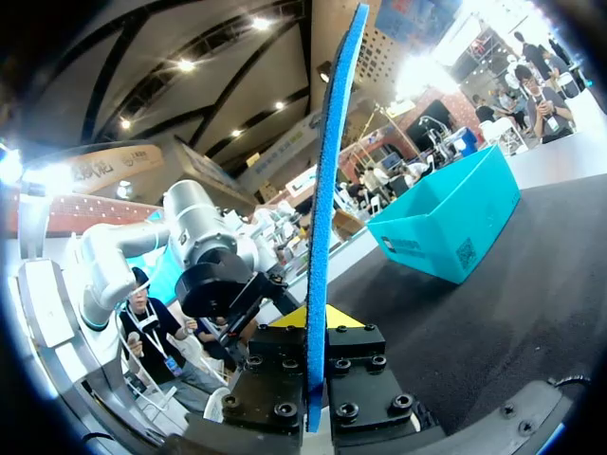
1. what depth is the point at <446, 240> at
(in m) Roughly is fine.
0.3
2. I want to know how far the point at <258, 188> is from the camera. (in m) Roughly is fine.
6.7
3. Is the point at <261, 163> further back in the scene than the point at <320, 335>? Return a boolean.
True
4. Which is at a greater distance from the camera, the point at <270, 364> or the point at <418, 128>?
point at <418, 128>
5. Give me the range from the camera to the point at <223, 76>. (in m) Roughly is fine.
3.7
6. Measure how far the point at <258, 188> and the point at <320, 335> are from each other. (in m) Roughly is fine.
7.1
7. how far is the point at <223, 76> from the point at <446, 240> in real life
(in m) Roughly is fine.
6.1
